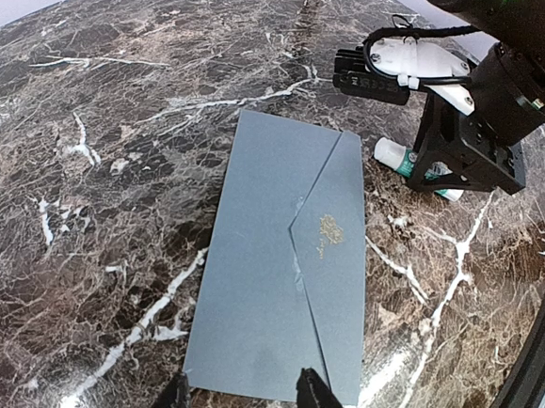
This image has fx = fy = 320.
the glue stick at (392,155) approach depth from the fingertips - 0.185m
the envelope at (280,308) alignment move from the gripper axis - Right by 0.023m, then down by 0.045m
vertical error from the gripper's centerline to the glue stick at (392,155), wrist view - Up by 0.031m
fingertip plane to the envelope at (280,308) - 0.091m
